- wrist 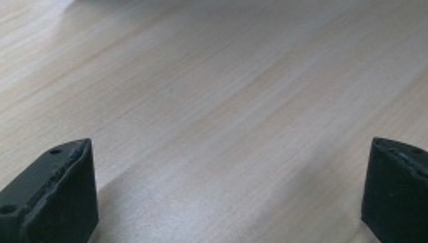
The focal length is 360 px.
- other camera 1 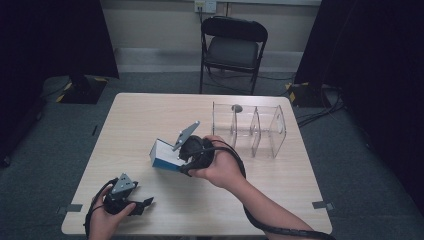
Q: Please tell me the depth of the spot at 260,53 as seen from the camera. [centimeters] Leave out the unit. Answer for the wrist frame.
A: 14.3
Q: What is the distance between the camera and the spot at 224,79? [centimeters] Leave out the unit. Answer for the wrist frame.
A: 13.6
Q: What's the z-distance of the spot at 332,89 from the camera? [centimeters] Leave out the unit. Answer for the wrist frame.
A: 13.7
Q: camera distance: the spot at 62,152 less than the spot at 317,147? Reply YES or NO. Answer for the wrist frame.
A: YES
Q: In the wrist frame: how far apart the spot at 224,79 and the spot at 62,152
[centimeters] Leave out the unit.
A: 7.0
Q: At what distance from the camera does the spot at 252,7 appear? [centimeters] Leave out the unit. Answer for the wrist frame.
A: 15.7
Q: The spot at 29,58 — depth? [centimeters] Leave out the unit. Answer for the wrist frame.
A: 13.3
